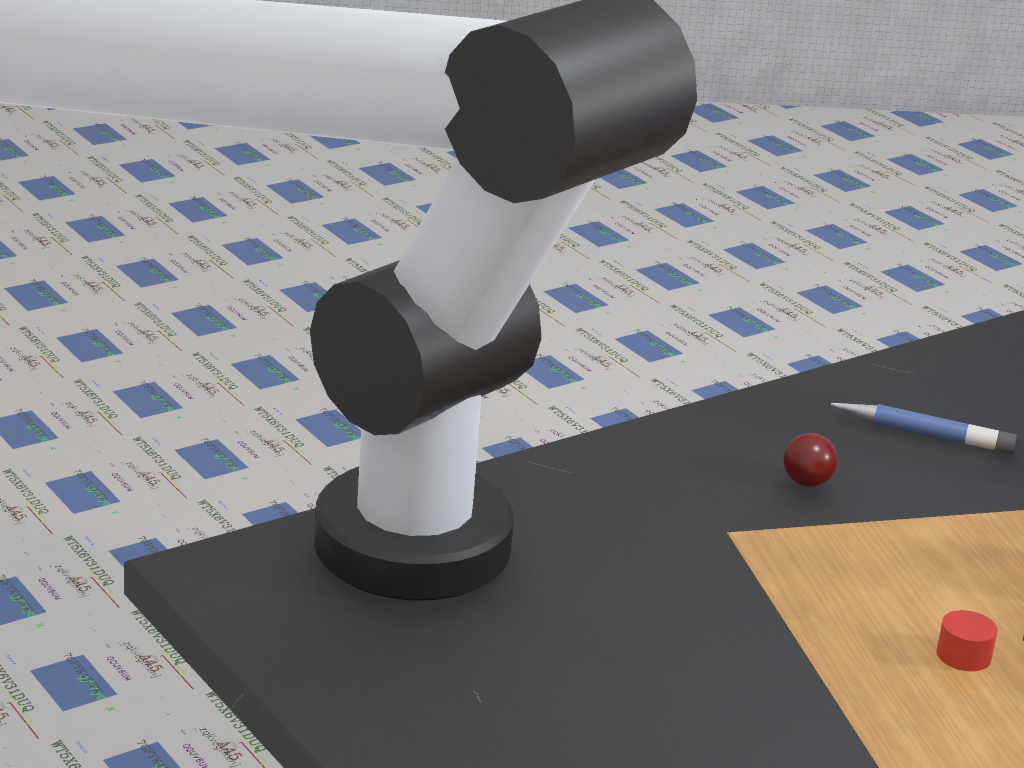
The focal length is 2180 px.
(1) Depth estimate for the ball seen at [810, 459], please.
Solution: 1.58 metres
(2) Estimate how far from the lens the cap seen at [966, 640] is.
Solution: 1.39 metres
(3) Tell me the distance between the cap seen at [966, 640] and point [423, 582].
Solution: 0.35 metres
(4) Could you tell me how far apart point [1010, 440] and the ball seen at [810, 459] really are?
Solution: 0.19 metres
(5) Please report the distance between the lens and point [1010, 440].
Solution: 1.66 metres
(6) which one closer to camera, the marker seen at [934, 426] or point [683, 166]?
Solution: the marker seen at [934, 426]
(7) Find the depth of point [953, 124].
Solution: 4.20 metres
